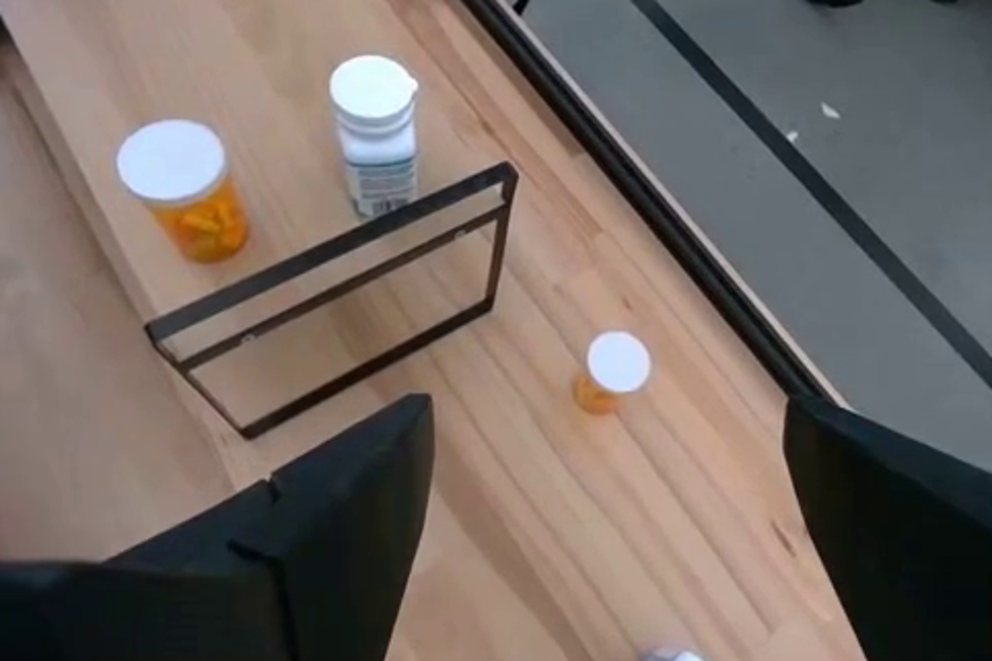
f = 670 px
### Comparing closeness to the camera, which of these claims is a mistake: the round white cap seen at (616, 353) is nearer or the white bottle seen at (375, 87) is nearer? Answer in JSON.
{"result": "the round white cap is nearer"}

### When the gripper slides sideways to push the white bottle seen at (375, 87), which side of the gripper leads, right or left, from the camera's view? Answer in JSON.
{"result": "left"}

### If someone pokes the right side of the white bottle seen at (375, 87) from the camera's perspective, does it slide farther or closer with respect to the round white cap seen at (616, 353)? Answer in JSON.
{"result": "farther"}

